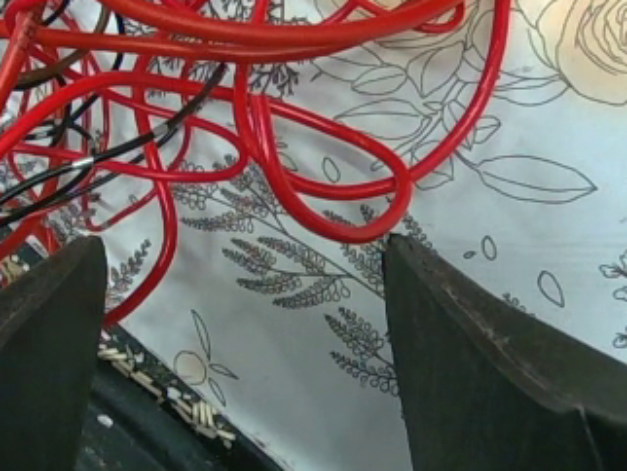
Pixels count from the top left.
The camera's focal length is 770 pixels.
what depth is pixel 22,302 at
0.104 metres
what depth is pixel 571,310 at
0.147 metres
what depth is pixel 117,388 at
0.198 metres
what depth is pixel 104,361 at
0.202 metres
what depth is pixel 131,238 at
0.178 metres
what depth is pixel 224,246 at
0.170 metres
